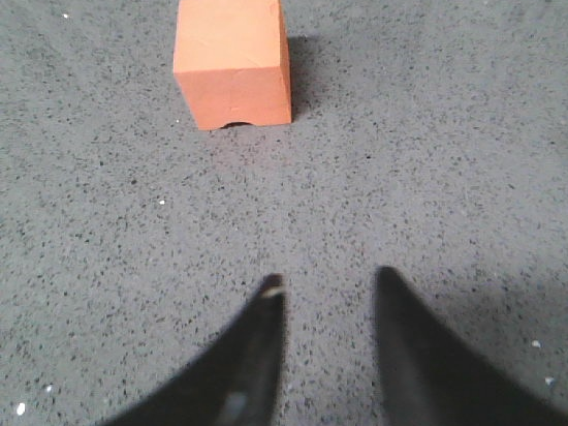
Question: Could you work out how far sideways the hand needs to shift to line up with the orange cube at (230, 67)?
A: right 2.3 inches B: left 2.3 inches
Answer: B: left 2.3 inches

Question: How much distance separates the camera from the orange cube at (230, 67)?
A: 99.7 inches B: 23.4 inches C: 48.3 inches D: 11.4 inches
Answer: D: 11.4 inches

